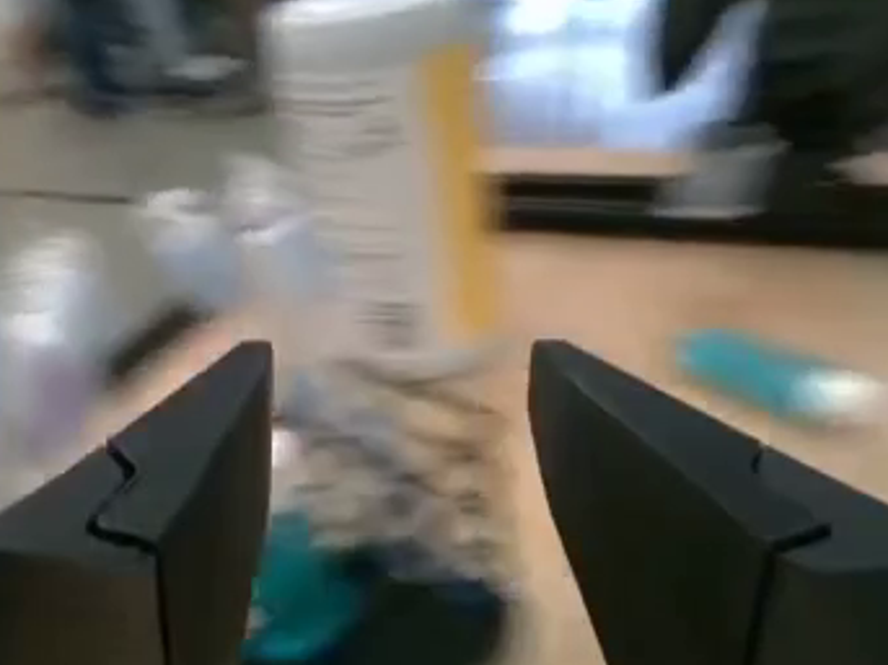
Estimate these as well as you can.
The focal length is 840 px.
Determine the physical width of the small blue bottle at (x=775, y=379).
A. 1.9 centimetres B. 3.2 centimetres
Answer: B.
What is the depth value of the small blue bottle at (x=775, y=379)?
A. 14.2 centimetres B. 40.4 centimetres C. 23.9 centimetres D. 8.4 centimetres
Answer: B.
